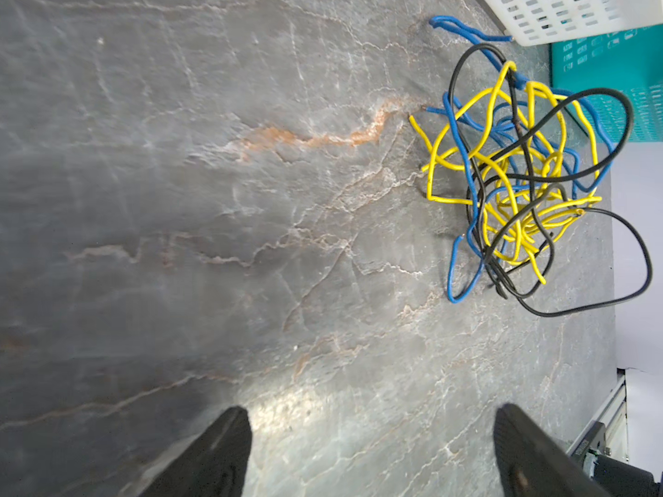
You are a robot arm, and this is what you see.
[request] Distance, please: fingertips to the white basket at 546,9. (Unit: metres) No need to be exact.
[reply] 0.29 m.
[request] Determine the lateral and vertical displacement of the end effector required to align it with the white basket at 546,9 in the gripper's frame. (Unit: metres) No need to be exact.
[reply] 0.14 m right, 0.13 m up.
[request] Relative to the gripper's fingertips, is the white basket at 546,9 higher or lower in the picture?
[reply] Higher.
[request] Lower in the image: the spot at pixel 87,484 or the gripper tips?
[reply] The spot at pixel 87,484.
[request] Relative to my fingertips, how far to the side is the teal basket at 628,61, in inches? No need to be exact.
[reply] 10 in right.
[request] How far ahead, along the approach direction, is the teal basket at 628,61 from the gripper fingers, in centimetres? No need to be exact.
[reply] 27 cm.
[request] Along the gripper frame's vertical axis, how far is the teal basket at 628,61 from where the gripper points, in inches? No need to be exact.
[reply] 4 in up.
